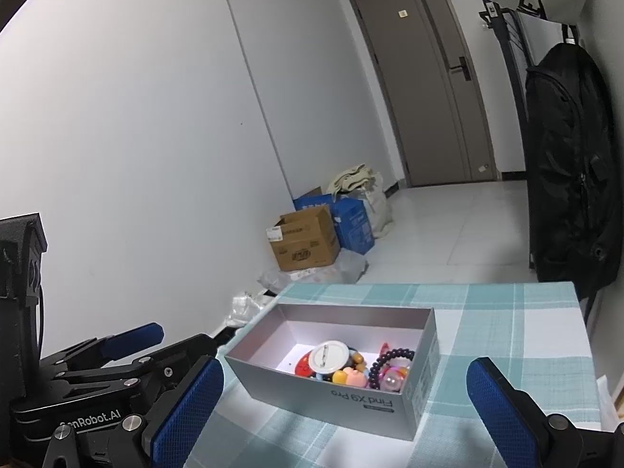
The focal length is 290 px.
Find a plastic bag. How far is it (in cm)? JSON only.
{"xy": [350, 264], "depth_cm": 129.8}
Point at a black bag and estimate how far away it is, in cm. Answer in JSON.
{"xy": [571, 153], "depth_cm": 29.8}
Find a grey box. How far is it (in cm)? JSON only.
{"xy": [262, 356], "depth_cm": 30.4}
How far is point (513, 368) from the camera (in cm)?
22.2
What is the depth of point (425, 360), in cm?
21.7
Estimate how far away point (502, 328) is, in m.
0.270
